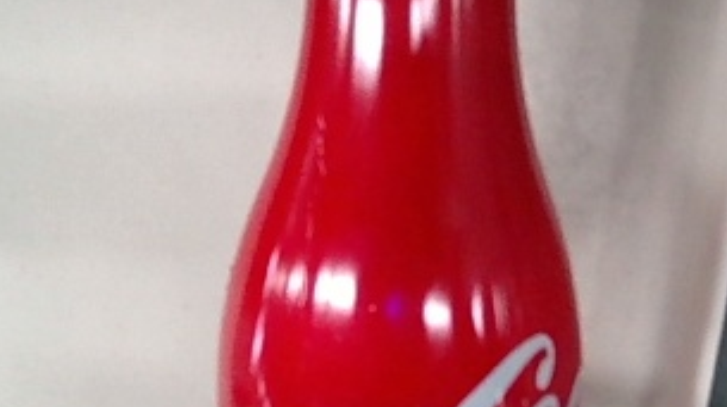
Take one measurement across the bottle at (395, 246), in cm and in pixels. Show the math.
True size ~ 4.1 cm
Edges: (241, 246), (563, 246)
Size in pixels = 563 - 241 = 322 px
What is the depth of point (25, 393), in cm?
21.5
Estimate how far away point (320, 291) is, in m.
0.106
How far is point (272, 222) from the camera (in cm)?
11.3
